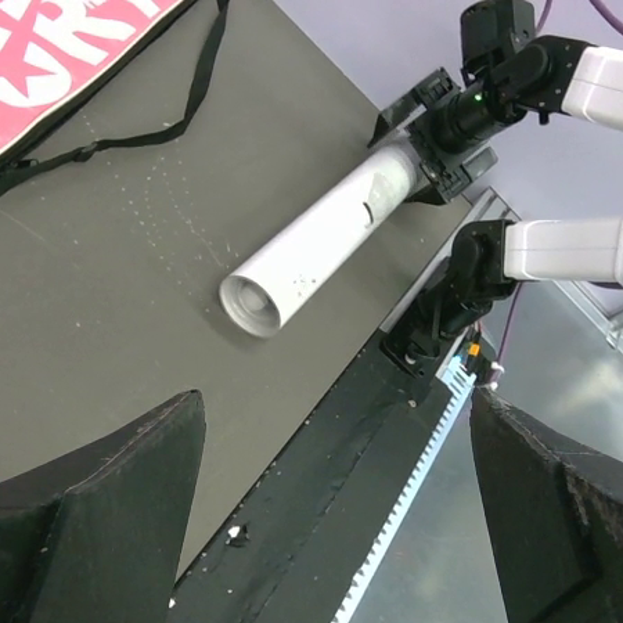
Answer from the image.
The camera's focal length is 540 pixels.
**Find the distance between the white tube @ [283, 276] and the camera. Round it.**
around 0.48 meters

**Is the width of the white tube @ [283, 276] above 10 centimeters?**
no

